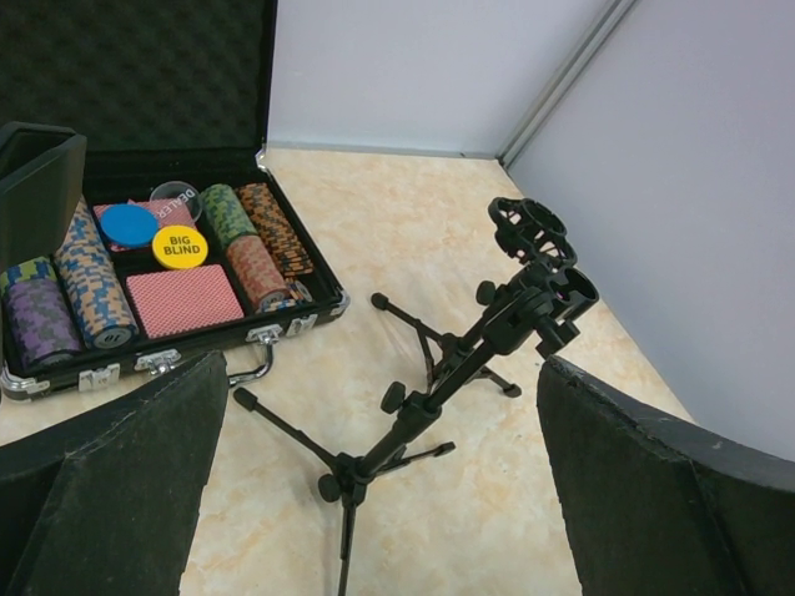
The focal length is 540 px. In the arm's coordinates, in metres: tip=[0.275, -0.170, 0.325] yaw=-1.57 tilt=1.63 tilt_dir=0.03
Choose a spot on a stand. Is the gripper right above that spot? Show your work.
Stand: at (546, 296)
Spot straight below the gripper: below the image
Gap right in the image: about 0.110 m
Gap up in the image: about 0.104 m
Image right, in the arm's axes = (cos(yaw), sin(yaw)) = (cos(-1.57), sin(-1.57)) = (0.001, -1.000)
Image up, in the arm's axes = (-sin(yaw), cos(yaw)) = (1.000, 0.001)
Move = gap right * image right + gap up * image up = 0.110 * (0.001, -1.000) + 0.104 * (1.000, 0.001) = (0.104, -0.110) m
Target = tip + move = (0.275, -0.170) + (0.104, -0.110) = (0.379, -0.280) m
Distance to move = sqrt(0.104^2 + (-0.110)^2) = 0.151 m
Lined up (within 0.02 m)? 0.151 >= 0.02, so no
